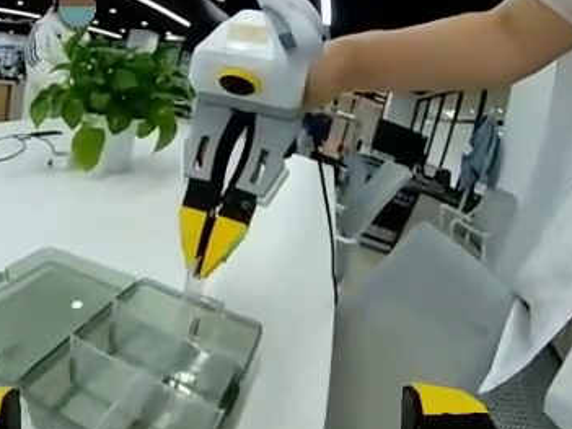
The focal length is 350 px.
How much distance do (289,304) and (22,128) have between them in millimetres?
1087

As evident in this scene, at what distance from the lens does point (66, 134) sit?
0.905 meters

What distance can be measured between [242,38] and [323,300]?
1.142 ft

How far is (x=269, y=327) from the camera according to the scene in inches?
13.99

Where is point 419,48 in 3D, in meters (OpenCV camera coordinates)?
(0.127, -0.147, 0.267)

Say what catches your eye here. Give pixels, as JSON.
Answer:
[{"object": "thin clear plastic divider", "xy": [194, 300]}]

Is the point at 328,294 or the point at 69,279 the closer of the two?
the point at 69,279

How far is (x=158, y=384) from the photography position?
17.5 centimetres

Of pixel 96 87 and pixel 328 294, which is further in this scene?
pixel 96 87

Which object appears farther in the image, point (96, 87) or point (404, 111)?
point (404, 111)

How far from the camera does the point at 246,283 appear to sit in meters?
0.428

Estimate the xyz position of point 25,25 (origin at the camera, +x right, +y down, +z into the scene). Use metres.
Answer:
(-3.573, -2.959, 3.392)

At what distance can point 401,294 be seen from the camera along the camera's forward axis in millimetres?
351

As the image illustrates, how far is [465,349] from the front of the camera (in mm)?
232

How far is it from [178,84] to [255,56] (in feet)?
1.830

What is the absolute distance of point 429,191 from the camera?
109.97 inches

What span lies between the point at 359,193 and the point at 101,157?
1.264 m

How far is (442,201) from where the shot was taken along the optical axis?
2.755 m
